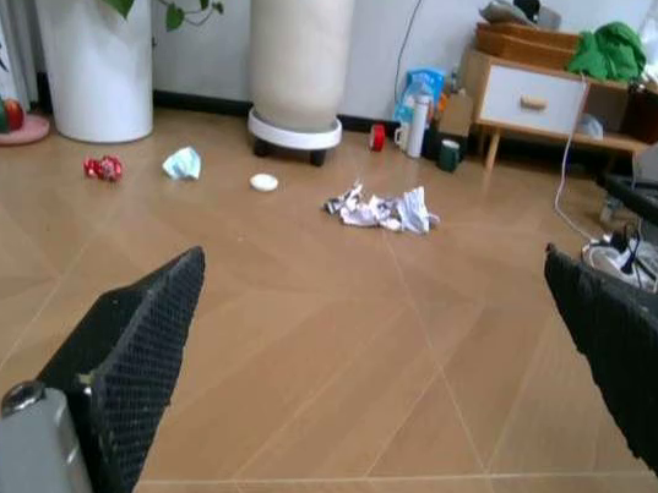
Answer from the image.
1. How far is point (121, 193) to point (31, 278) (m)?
0.381
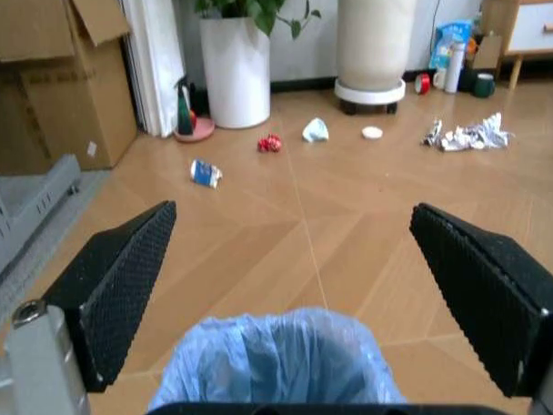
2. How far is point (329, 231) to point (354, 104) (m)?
0.929
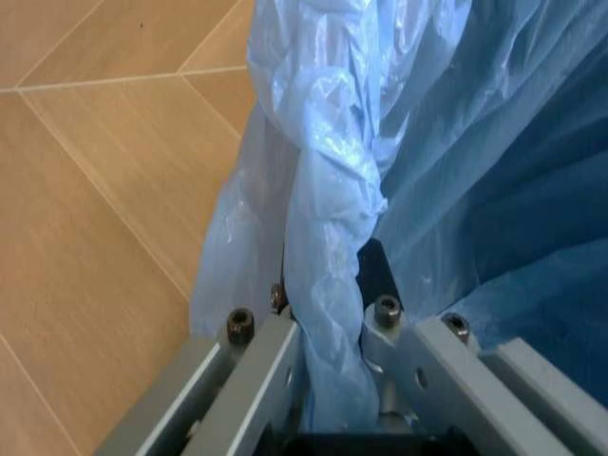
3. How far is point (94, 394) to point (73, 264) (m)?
0.105
